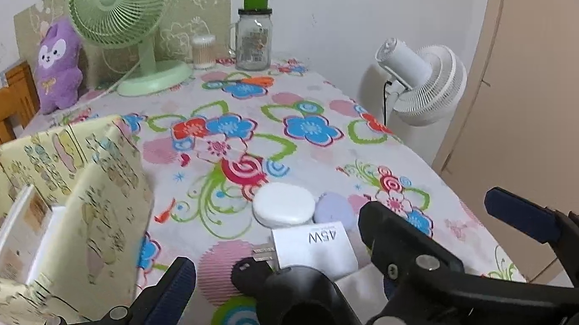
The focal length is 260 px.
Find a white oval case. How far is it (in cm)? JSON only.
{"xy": [283, 205], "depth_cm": 22.2}
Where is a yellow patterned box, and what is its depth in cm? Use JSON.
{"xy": [100, 225], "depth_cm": 12.5}
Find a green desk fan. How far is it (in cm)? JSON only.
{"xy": [126, 6], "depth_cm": 27.2}
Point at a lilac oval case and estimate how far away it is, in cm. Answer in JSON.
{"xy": [336, 209], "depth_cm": 23.1}
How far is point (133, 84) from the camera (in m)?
0.422
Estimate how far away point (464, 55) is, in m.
0.846
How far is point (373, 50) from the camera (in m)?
0.734
